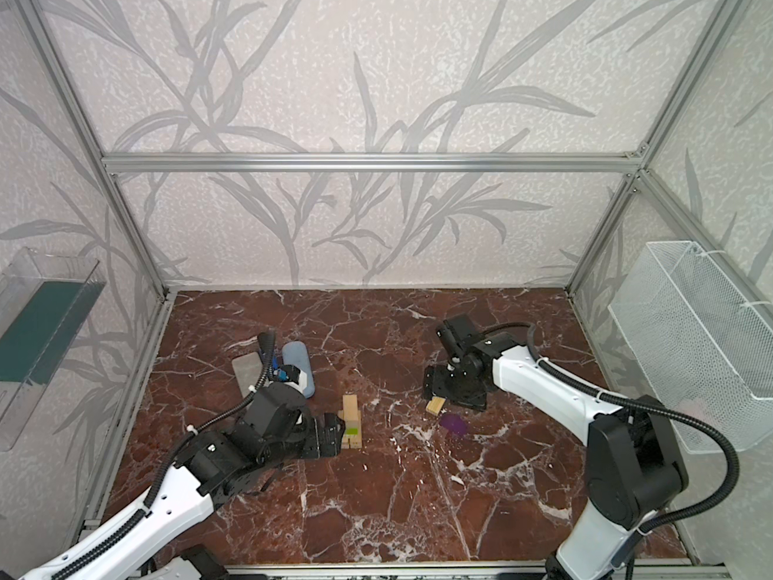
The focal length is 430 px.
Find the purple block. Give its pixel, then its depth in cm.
(454, 423), 95.5 cm
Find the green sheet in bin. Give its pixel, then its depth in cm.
(41, 338), 64.7 cm
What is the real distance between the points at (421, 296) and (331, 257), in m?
0.28
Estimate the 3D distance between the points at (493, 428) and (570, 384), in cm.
44.0
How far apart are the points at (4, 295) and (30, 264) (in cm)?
8.5
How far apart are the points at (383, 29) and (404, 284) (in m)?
0.64
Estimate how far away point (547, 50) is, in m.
0.82
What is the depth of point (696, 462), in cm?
85.6
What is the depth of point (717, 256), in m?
0.78
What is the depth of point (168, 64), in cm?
83.1
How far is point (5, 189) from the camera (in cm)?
72.6
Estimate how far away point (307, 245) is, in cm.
117.7
